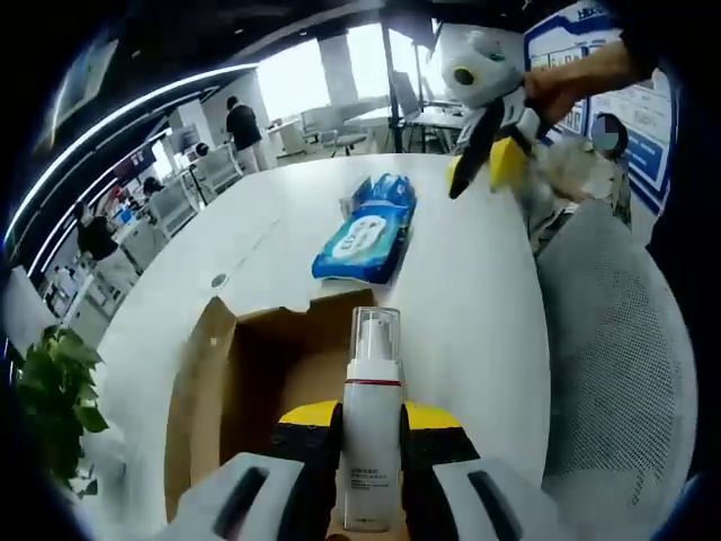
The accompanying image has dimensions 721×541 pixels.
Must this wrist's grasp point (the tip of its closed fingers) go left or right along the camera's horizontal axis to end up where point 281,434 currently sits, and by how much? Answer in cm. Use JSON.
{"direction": "left", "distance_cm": 3.1}

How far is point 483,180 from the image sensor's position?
1.755ft

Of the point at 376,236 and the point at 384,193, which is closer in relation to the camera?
the point at 376,236

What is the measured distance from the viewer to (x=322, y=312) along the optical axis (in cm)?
23.4

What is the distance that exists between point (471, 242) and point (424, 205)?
15.5 centimetres

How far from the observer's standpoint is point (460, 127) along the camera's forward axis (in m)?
0.67

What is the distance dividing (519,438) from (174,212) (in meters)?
2.87

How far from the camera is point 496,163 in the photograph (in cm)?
14.1

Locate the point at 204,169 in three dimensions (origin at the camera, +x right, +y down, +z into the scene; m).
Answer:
(-2.068, -1.532, 2.109)

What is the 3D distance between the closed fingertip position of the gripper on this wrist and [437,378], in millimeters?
148

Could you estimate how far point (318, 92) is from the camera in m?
3.09

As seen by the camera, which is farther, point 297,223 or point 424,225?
point 297,223

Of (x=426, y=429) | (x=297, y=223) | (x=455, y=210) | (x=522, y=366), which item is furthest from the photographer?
(x=297, y=223)

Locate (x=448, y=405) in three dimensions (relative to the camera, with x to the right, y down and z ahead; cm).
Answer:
(8.2, 11.8, 22.1)

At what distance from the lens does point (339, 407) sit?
4.01 inches

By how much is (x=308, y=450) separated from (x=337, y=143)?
9.891 ft

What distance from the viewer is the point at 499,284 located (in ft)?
1.02

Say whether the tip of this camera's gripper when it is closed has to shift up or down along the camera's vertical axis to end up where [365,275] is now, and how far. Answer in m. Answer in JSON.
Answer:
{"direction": "up", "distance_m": 0.074}

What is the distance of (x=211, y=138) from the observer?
127.98 inches

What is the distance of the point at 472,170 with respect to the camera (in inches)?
7.57

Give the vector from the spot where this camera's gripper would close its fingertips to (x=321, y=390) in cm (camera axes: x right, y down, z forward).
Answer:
(-5.4, 6.0, 12.6)

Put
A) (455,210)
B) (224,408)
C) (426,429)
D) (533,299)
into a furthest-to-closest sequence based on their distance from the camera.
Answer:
1. (455,210)
2. (533,299)
3. (224,408)
4. (426,429)

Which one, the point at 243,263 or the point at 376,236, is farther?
the point at 243,263

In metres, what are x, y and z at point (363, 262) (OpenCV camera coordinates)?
(-0.011, -0.042, 0.317)

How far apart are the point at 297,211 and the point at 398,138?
2.256 ft

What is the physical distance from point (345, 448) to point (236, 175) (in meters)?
3.28

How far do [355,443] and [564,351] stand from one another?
11.32 inches
